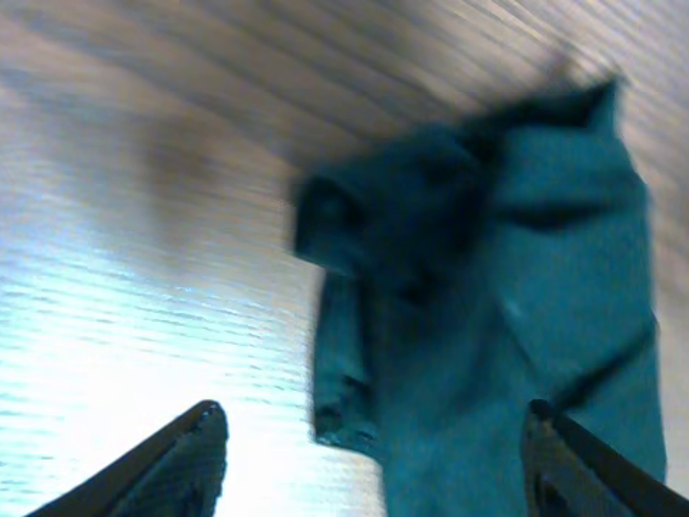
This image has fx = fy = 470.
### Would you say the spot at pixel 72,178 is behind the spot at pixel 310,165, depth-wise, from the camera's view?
nope

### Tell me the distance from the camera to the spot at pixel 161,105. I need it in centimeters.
15.0 cm

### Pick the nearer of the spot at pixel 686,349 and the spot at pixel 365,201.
the spot at pixel 365,201

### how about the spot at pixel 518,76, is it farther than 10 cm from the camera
yep

